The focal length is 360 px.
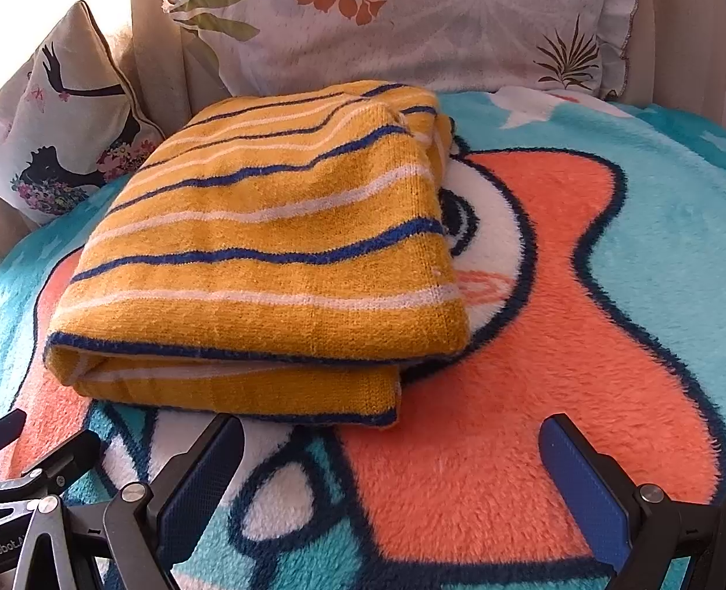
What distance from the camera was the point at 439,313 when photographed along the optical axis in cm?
9.8

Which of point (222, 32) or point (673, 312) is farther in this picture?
point (222, 32)

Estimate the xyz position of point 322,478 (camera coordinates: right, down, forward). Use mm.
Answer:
(-14, 61, 108)

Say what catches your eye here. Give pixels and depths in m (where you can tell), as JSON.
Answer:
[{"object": "blanket", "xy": [659, 290], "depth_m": 0.122}, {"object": "leaf-print pillow", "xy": [426, 5], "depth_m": 0.234}, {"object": "bird-print pillow", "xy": [54, 121]}]

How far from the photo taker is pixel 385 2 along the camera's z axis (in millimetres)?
235

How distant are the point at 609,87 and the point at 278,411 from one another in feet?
1.49

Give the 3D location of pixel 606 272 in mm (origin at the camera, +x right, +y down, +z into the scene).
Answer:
(112, -12, 137)

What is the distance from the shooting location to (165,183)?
0.15 m

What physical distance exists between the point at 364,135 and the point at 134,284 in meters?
0.10

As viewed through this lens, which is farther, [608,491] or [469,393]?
[469,393]

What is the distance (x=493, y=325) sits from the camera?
134 millimetres

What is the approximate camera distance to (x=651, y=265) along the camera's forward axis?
0.13 meters

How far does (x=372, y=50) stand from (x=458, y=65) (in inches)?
3.28

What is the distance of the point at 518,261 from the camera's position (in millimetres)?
153

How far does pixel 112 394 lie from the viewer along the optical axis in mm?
135

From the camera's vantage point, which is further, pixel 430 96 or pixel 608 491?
pixel 430 96

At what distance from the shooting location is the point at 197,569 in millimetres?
89

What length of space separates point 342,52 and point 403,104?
0.18 m
